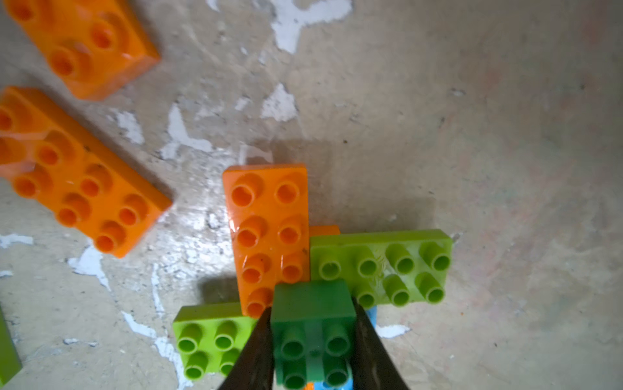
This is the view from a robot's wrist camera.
In this image, is the spot at pixel (400, 35) over 7 in away from the camera? Yes or no?
No.

What is the depth value of the spot at pixel (346, 298) in inches?
About 3.4 in.

is the camera less than 2 in away from the dark green square brick
Yes or no? If something is missing from the image, reply 'can't see it'.
No.

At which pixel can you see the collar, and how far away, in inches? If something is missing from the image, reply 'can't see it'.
can't see it

